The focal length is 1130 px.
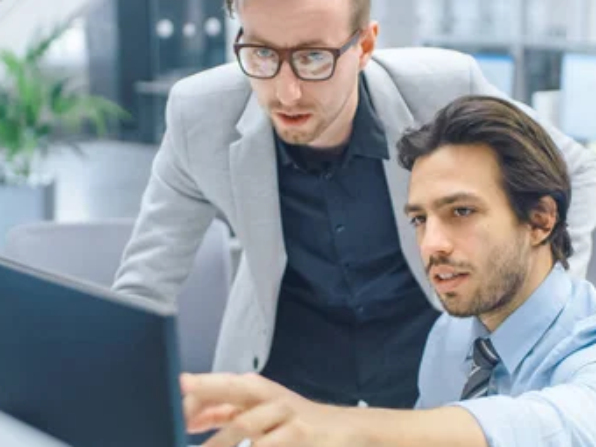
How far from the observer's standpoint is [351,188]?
1724 mm

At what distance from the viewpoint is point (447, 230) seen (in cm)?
127

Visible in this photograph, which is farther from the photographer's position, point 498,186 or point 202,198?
point 202,198

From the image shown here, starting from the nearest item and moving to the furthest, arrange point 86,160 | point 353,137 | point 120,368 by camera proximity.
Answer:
point 120,368 < point 353,137 < point 86,160

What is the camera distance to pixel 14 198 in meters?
5.76

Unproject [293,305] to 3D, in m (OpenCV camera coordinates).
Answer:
(-0.01, 0.13, 1.82)

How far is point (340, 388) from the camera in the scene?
5.92ft

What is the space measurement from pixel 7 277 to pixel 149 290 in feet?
2.72

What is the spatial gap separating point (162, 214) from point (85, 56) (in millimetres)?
9826

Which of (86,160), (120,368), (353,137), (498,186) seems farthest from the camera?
(86,160)

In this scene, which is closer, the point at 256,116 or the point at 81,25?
the point at 256,116

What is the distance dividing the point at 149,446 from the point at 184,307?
61.5 inches

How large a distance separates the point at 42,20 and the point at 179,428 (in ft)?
18.4

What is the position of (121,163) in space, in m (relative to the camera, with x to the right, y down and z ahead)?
(-1.52, -0.51, 9.80)

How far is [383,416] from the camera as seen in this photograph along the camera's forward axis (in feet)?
2.75

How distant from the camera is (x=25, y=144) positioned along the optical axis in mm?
5749

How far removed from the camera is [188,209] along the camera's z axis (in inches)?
69.4

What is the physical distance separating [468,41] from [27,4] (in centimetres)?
248

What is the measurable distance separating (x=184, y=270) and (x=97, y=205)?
6.06 m

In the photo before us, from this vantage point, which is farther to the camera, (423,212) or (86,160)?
(86,160)

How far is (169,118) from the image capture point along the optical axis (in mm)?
1765

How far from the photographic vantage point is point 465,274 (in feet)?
4.15

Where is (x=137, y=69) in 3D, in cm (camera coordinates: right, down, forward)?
(-149, -143, 1060)
